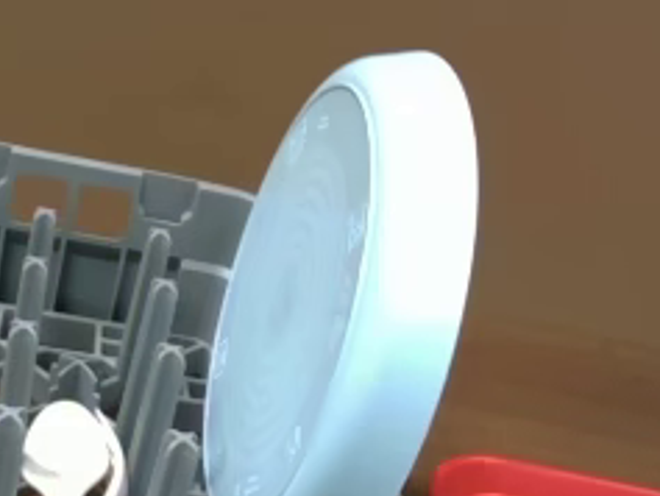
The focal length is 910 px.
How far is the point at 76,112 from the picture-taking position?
579 millimetres

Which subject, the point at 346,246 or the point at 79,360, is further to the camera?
the point at 79,360

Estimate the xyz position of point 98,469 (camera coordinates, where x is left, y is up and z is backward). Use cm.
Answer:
(8.4, -8.0, -31.5)

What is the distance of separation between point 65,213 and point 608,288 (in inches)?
16.11

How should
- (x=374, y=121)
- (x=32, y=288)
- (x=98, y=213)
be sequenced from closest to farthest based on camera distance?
(x=374, y=121) → (x=32, y=288) → (x=98, y=213)

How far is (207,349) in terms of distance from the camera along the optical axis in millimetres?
452

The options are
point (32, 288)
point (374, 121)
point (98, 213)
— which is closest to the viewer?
point (374, 121)

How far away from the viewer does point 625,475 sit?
1.728ft

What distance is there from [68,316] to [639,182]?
1.309ft

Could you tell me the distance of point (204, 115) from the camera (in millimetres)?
593

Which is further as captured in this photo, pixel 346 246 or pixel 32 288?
pixel 32 288

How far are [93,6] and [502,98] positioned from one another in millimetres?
264

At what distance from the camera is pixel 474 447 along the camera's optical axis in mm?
503

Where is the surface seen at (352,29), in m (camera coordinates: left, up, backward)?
(-0.010, 0.133, -0.586)

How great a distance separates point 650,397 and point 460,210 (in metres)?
0.449

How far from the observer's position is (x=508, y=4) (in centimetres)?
59.4

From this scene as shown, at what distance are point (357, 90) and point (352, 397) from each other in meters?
0.090

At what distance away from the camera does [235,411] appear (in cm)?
31.9

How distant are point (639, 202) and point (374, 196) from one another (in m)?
0.465

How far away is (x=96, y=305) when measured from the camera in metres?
0.464

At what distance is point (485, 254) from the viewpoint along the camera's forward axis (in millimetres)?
662

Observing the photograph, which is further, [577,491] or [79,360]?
[577,491]

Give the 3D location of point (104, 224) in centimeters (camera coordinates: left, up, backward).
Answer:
(11.6, 1.3, -45.6)
